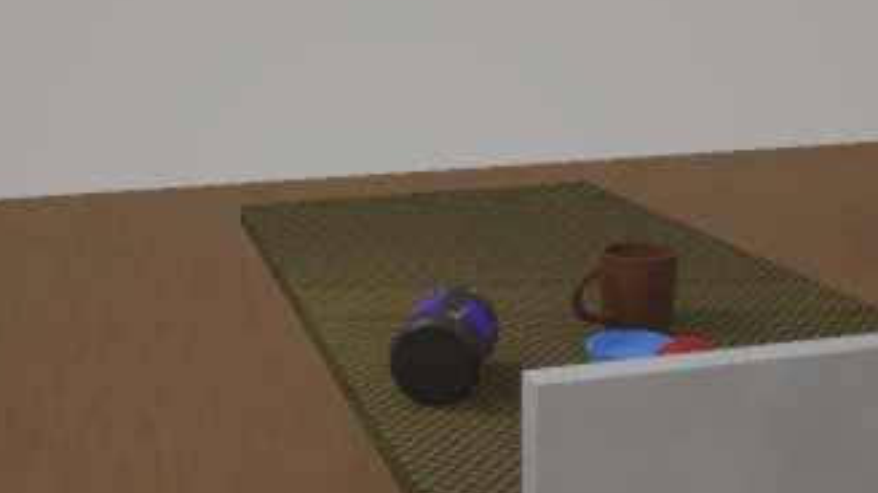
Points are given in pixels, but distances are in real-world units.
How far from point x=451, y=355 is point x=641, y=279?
24.6 centimeters
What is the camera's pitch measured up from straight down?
76°
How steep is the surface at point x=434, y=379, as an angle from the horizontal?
90°
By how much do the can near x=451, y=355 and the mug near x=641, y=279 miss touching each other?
9.6 centimeters
